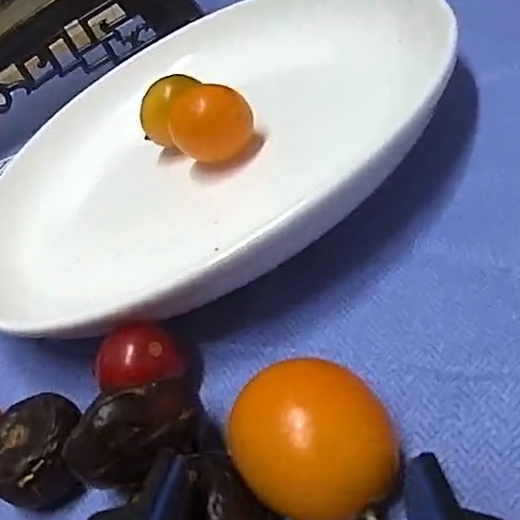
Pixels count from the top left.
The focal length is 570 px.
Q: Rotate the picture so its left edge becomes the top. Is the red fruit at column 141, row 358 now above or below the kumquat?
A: above
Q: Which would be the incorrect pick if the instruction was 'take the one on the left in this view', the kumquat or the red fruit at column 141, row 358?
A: the kumquat
